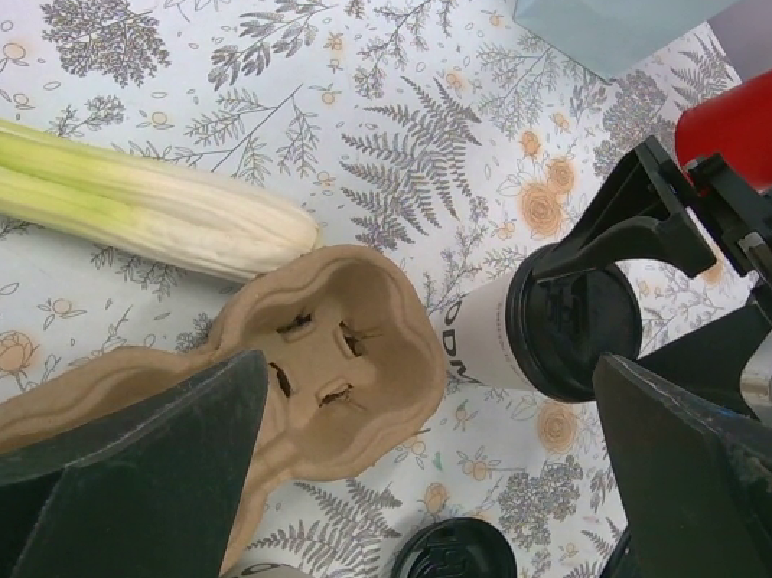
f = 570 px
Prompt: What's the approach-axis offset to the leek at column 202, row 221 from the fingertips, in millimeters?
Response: 130 mm

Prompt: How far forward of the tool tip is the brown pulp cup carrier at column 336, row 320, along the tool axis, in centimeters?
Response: 11.3 cm

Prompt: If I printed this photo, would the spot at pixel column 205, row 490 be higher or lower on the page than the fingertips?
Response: lower

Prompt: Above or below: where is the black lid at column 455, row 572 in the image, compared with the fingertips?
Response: below

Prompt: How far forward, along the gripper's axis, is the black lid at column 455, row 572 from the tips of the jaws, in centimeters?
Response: 1.3 cm

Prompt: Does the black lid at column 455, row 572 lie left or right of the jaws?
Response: right

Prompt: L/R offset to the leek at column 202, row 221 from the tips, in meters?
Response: left: 0.118 m

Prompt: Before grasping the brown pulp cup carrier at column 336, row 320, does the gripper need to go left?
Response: yes

